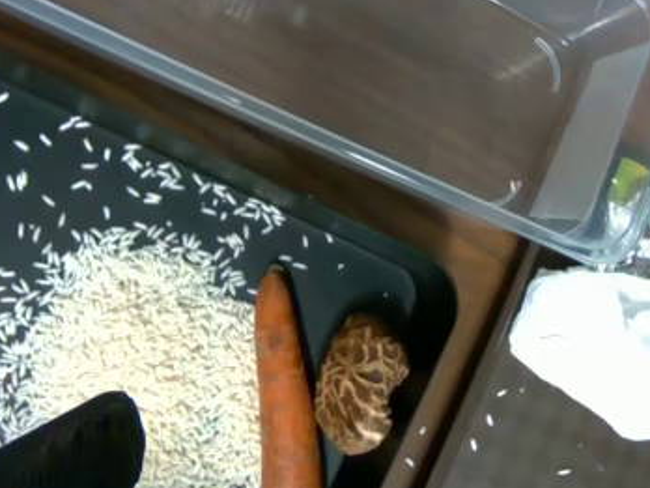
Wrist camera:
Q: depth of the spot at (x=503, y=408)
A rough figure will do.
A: Close to 32 centimetres.
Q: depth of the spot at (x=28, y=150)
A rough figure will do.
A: Close to 29 centimetres.
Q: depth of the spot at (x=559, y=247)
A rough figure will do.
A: Close to 22 centimetres.
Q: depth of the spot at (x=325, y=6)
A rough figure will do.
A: Close to 30 centimetres.
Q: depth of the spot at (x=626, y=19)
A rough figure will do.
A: Close to 26 centimetres.
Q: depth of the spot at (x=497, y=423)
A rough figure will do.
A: Close to 32 centimetres.
